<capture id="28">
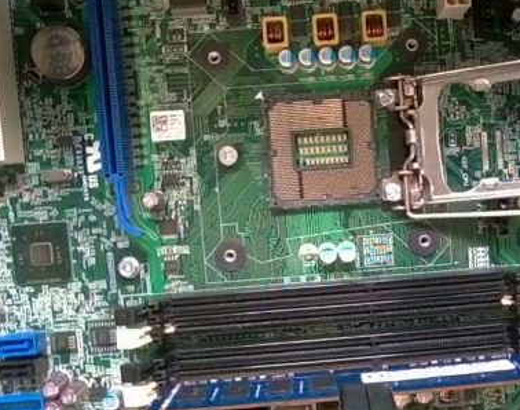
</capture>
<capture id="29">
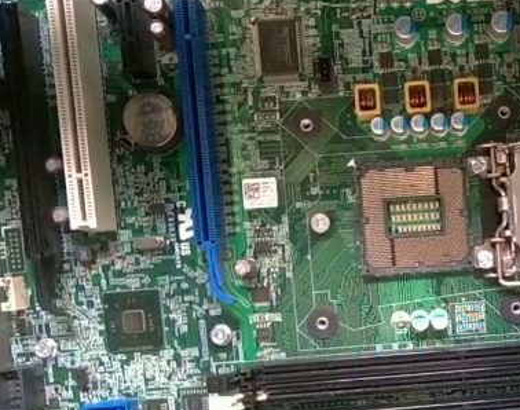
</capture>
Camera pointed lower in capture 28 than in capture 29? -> yes
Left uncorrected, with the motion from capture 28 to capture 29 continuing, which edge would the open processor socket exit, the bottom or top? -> bottom
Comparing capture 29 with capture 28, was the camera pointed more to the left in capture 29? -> yes
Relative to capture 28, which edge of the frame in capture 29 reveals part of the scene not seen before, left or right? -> left
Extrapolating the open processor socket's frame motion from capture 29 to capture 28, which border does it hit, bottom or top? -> top
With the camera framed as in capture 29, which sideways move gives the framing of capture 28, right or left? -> right
